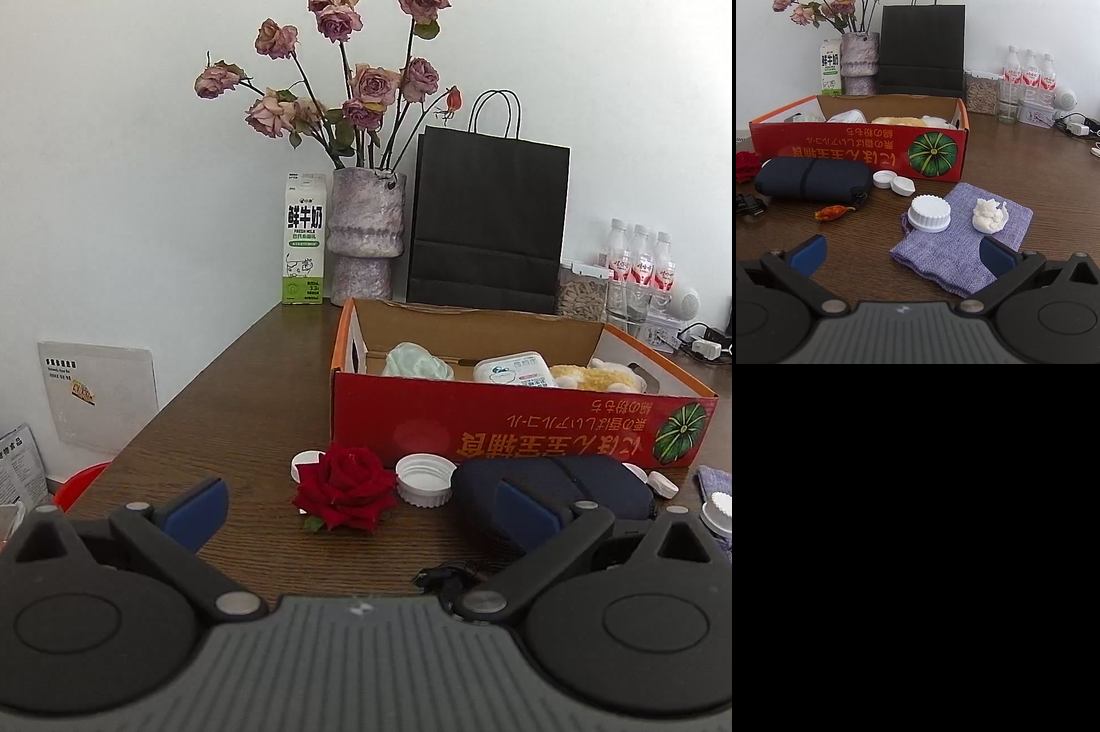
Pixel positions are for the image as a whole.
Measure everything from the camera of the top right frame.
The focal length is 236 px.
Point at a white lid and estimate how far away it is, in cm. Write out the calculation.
Location: (929, 213)
Endpoints: (907, 210), (950, 217)
Apparent size = √((950 − 907)² + (217 − 210)²) = 44 px
Actual size ≈ 4.0 cm
Distance = focal length × actual size / apparent size = 236 × 4.0 / 44 = 21.5 cm
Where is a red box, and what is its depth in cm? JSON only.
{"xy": [860, 153], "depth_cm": 29.7}
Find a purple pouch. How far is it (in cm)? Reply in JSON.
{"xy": [962, 238], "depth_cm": 20.4}
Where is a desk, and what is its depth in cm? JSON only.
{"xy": [1045, 194], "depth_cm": 27.7}
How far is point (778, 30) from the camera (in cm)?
75.6
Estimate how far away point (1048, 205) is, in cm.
25.5
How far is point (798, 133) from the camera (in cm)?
29.6
